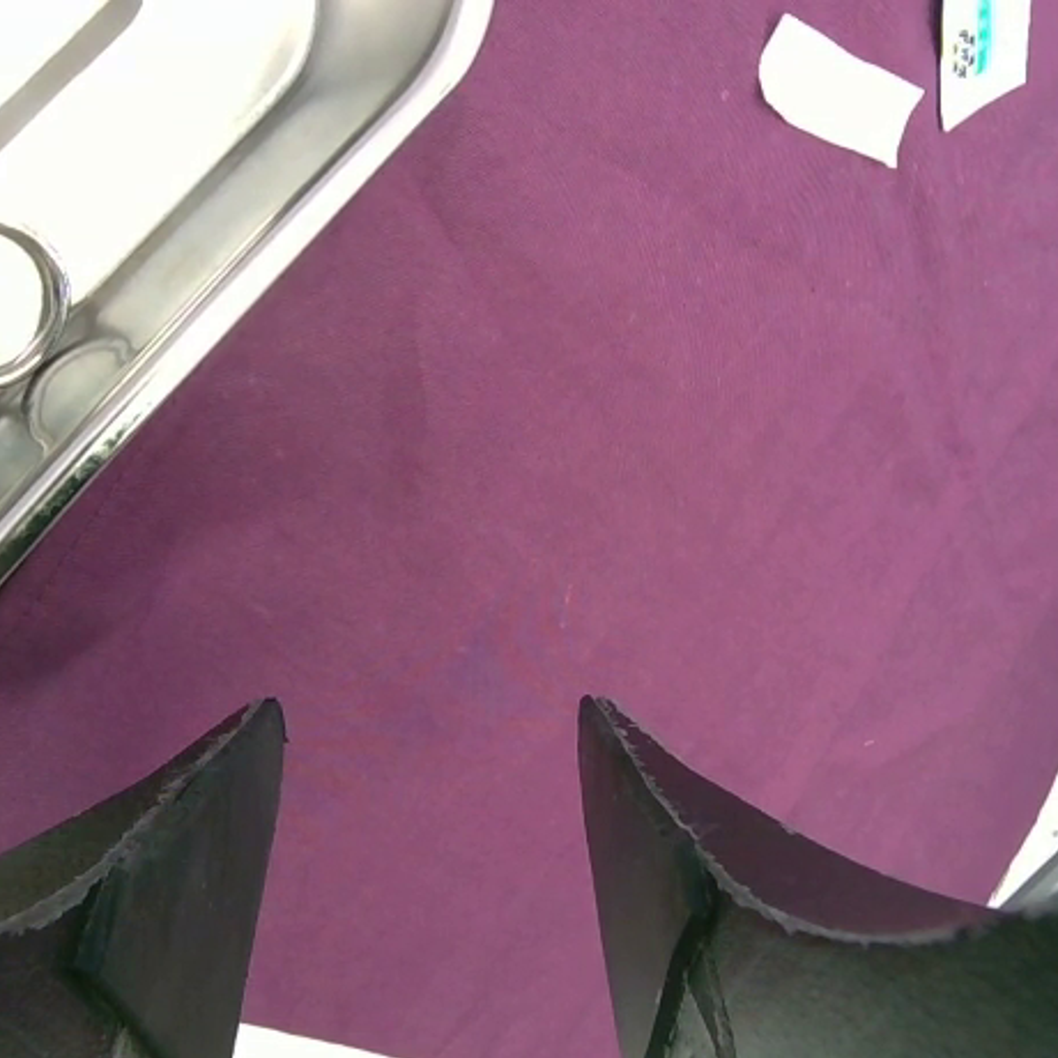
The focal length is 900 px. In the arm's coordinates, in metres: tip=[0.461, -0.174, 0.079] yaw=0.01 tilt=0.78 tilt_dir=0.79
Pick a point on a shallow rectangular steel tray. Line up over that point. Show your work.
Shallow rectangular steel tray: at (178, 143)
Spot straight below the gripper: (277, 598)
Offset right in the picture ≈ -0.013 m
Offset up in the picture ≈ 0.089 m
Picture right, in the arm's axes = (cos(yaw), sin(yaw)) = (cos(0.01), sin(0.01)) = (1.000, 0.010)
Picture up, in the arm's axes = (-sin(yaw), cos(yaw)) = (-0.010, 1.000)
Move = offset right × picture right + offset up × picture up = -0.013 × (1.000, 0.010) + 0.089 × (-0.010, 1.000) = (-0.014, 0.089) m
Goal = tip + move = (0.461, -0.174) + (-0.014, 0.089) = (0.447, -0.085) m
Length of the move = √((-0.014)² + 0.089²) = 0.090 m
Lined up before moving (within 0.02 m)? 0.090 ≥ 0.02, so no
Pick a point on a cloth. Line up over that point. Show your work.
Cloth: at (693, 415)
Spot straight below the gripper: (277, 598)
Offset right in the picture ≈ 0.132 m
Offset up in the picture ≈ 0.028 m
Picture right, in the arm's axes = (cos(yaw), sin(yaw)) = (cos(0.01), sin(0.01)) = (1.000, 0.010)
Picture up, in the arm's axes = (-sin(yaw), cos(yaw)) = (-0.010, 1.000)
Move = offset right × picture right + offset up × picture up = 0.132 × (1.000, 0.010) + 0.028 × (-0.010, 1.000) = (0.132, 0.029) m
Goal = tip + move = (0.461, -0.174) + (0.132, 0.029) = (0.593, -0.145) m
Length of the move = √(0.132² + 0.029²) = 0.135 m
Lined up before moving (within 0.02 m)? 0.135 ≥ 0.02, so no
